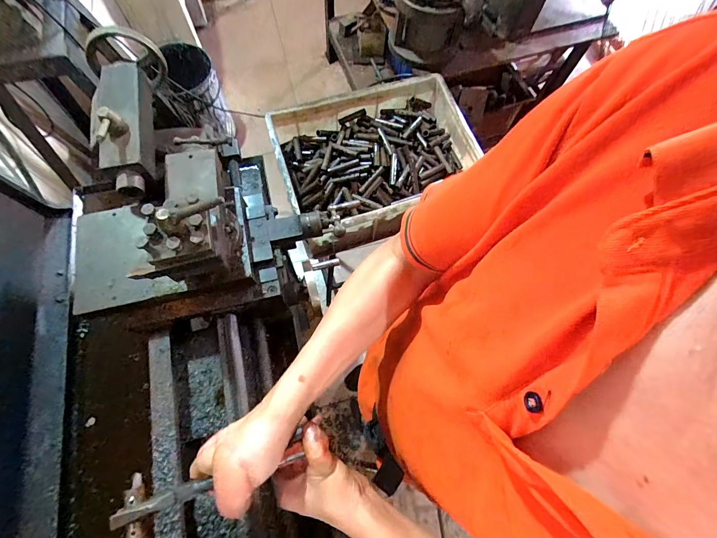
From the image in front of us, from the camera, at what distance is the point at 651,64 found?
160 mm

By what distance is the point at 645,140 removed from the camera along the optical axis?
0.158 meters

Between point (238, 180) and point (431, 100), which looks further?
point (431, 100)

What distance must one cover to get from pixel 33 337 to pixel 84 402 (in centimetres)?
15.0

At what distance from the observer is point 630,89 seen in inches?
6.51

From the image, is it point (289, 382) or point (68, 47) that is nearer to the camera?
point (289, 382)

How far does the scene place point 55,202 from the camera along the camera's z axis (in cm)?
114.4

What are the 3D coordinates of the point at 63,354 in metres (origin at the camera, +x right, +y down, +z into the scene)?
(-0.542, 0.158, 0.625)

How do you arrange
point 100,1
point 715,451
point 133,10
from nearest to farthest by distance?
point 715,451, point 100,1, point 133,10

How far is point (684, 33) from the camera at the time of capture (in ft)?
0.509

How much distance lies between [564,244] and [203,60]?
166.6cm

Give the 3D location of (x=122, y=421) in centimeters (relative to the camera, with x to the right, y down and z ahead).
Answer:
(-44.1, 28.5, 63.7)

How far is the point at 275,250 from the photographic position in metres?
0.510

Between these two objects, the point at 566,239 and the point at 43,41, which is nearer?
the point at 566,239

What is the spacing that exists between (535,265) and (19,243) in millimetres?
855

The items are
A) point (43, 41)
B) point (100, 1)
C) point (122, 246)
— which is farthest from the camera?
point (100, 1)

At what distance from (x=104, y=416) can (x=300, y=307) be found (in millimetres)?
418

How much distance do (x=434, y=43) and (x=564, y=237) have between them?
3.265 ft

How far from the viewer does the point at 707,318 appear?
0.447 ft

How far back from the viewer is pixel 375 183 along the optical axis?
814 millimetres

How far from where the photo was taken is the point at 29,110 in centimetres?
111.3

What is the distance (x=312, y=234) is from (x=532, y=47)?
931 millimetres

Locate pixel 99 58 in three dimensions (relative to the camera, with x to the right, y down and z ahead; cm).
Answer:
(-36.4, -29.6, 47.8)
